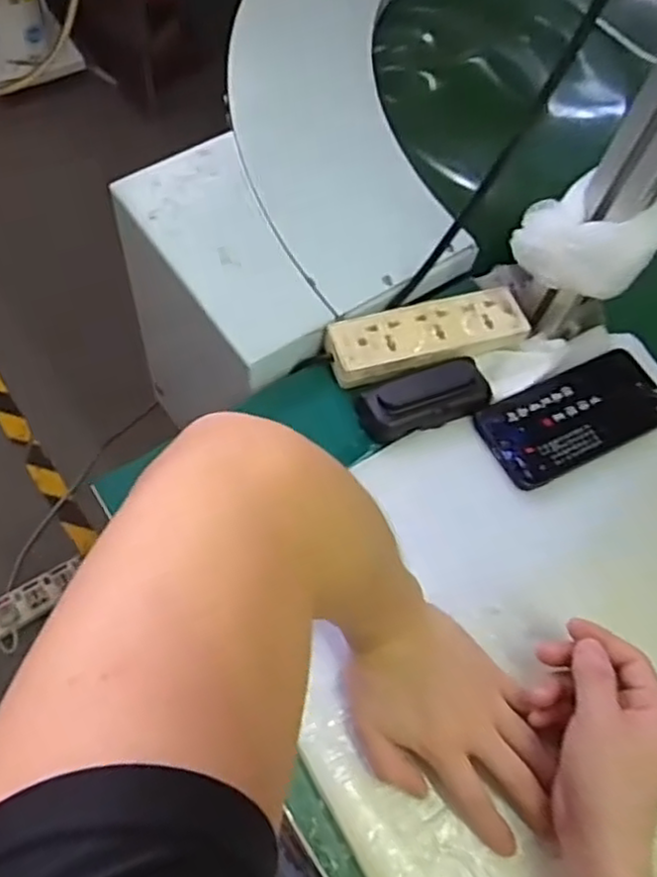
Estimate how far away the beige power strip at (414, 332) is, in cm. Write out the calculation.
Opposite edges: (331, 359), (522, 311)
Physical size ≈ 17.0 cm
Apparent size = √((522 − 331)² + (359 − 311)²) = 197 px
Focal length ≈ 710 px
Depth = focal length × physical size ÷ apparent size = 710 × 17.0 ÷ 197 = 61.3 cm
